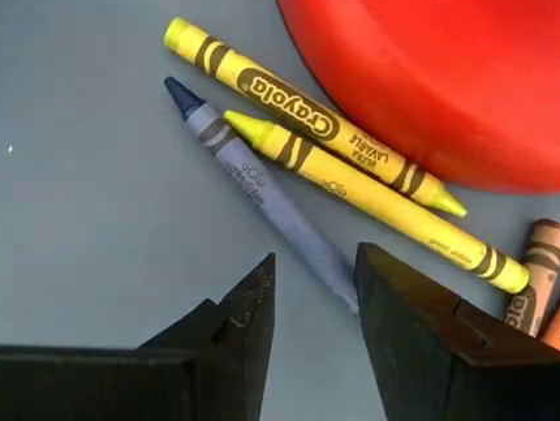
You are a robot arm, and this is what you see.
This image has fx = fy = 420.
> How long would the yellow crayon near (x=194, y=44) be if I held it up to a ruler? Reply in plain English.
It's 8.9cm long.
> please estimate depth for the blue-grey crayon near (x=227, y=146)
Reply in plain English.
10.7cm.
